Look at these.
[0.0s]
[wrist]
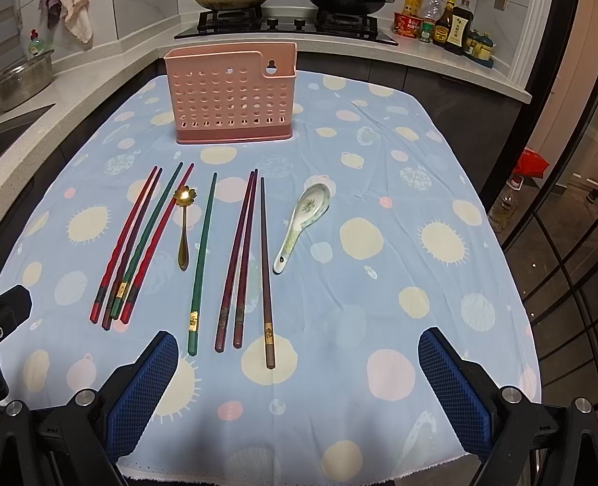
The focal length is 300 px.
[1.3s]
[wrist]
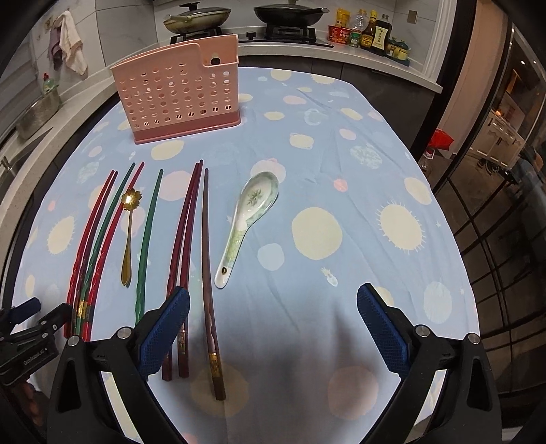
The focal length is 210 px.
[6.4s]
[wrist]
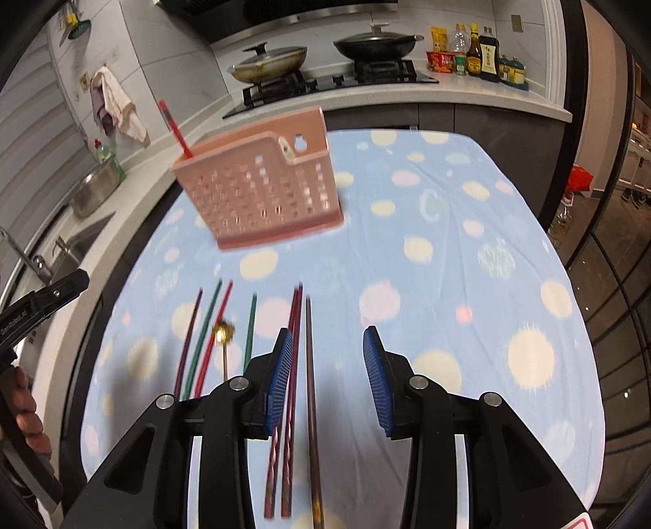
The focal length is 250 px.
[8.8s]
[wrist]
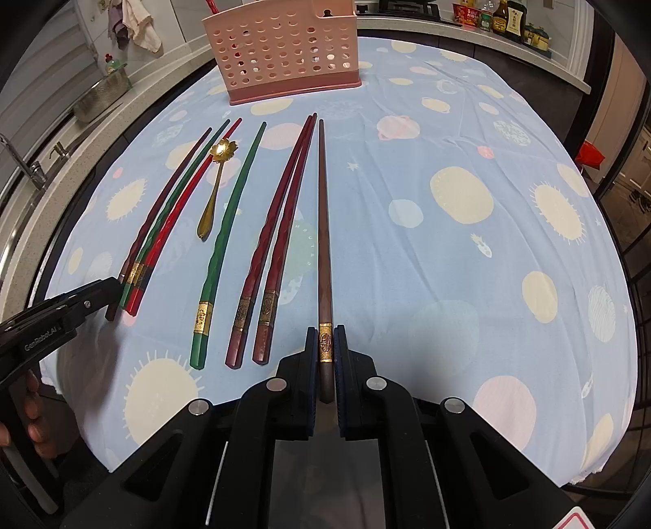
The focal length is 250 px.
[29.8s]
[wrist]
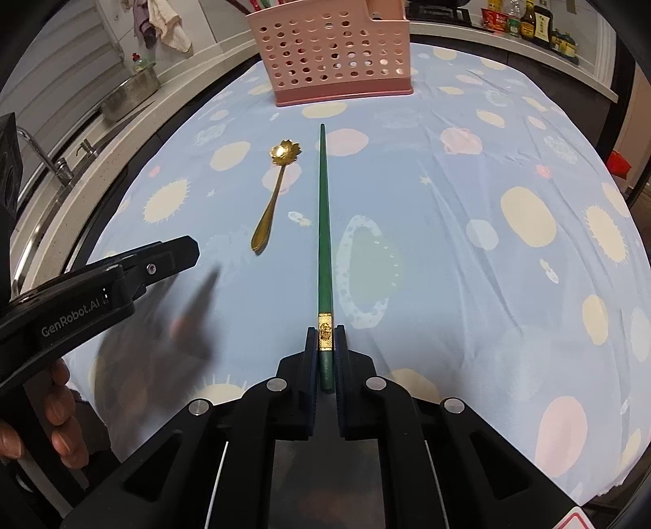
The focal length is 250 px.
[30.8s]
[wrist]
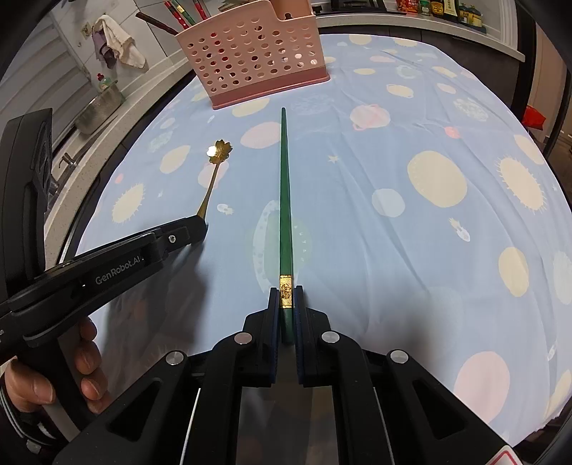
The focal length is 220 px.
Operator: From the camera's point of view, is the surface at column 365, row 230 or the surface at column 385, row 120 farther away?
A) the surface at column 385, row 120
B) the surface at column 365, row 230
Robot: A
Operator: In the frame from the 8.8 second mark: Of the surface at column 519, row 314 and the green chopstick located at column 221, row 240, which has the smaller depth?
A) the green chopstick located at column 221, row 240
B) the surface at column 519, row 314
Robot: B
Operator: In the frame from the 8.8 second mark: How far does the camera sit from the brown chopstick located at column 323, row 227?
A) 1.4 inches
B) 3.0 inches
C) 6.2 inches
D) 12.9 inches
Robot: C
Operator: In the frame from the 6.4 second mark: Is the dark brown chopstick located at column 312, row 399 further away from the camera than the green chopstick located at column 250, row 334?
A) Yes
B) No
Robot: B
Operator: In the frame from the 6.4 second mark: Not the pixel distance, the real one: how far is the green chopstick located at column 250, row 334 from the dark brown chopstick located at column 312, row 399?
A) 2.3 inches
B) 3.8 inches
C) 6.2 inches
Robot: B
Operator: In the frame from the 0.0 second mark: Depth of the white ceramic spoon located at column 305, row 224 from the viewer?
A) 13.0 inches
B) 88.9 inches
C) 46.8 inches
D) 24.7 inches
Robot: A
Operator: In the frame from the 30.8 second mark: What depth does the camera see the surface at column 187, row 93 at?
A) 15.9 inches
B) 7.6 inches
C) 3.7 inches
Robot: A
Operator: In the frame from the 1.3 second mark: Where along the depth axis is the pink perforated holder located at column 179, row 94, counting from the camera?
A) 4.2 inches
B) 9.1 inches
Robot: B
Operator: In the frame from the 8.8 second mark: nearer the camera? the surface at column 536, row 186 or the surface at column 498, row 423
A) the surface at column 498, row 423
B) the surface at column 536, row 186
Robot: A
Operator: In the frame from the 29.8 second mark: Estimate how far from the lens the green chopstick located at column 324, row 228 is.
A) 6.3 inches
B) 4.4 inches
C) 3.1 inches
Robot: A
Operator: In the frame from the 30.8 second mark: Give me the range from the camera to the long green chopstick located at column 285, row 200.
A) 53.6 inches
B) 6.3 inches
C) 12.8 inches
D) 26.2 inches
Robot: B
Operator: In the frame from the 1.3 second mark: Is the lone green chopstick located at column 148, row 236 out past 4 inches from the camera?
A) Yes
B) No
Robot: A
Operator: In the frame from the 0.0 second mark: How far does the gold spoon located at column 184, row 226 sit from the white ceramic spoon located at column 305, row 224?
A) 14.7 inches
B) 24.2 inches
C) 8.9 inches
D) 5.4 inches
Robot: D
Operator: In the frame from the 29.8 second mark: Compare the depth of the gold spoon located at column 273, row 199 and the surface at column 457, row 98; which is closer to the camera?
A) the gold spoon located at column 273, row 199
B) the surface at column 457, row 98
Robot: A
